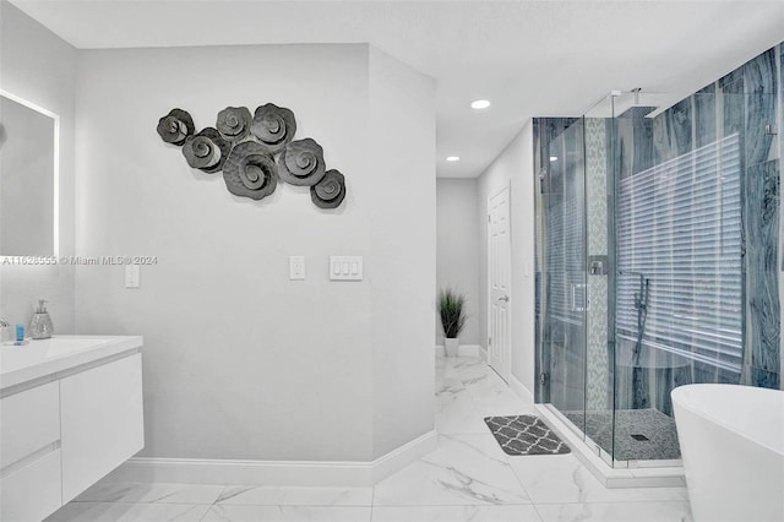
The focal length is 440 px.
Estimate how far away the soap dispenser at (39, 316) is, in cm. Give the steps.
Edges: (41, 299), (41, 339)
Physical span ~ 18.6 cm
Span in the image = 339 - 299 = 40 px
Distance from the camera = focal length * physical span / span in the image = 440 * 18.6 / 40 = 204.6 cm
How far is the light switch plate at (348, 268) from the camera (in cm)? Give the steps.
Edges: (329, 268), (363, 268)
Physical span ~ 18.0 cm
Span in the image = 363 - 329 = 34 px
Distance from the camera = focal length * physical span / span in the image = 440 * 18.0 / 34 = 232.9 cm
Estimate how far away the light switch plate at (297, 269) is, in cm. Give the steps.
Edges: (297, 255), (297, 280)
Physical span ~ 12.9 cm
Span in the image = 280 - 255 = 25 px
Distance from the camera = focal length * physical span / span in the image = 440 * 12.9 / 25 = 227.0 cm
